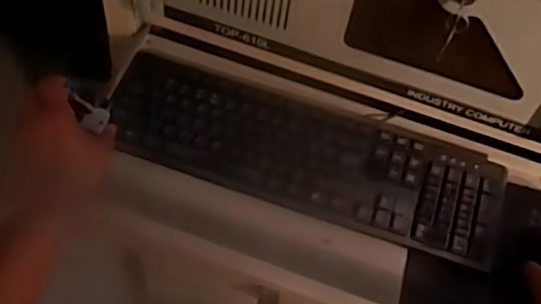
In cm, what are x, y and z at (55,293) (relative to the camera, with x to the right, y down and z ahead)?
(-52.3, 34.5, 150.3)

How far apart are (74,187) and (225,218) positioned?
170 mm

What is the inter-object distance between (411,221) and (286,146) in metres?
0.154

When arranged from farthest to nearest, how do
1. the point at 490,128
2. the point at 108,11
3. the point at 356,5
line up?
the point at 108,11 → the point at 490,128 → the point at 356,5

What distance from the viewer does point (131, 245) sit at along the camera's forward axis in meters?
1.578

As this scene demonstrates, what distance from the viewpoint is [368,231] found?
0.649m

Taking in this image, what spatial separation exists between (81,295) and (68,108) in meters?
1.057

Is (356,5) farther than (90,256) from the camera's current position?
No

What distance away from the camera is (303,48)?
669 mm

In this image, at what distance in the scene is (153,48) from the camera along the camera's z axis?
29.65 inches

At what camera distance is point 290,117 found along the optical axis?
2.316ft

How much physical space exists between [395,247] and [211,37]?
31.6cm

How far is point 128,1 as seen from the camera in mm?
713

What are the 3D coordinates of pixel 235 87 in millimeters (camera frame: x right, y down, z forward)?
(-41, -75, 720)

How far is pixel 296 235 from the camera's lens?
657 millimetres

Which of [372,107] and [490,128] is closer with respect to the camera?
[490,128]

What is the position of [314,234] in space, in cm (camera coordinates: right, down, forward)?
(4.6, 8.7, 65.6)

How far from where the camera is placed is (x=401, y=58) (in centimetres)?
63.8

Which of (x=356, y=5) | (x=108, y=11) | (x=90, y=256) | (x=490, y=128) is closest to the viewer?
(x=356, y=5)

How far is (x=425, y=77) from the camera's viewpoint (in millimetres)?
648

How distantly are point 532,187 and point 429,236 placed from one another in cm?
16.1

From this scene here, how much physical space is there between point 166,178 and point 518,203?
0.386m

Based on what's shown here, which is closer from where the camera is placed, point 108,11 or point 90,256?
point 108,11
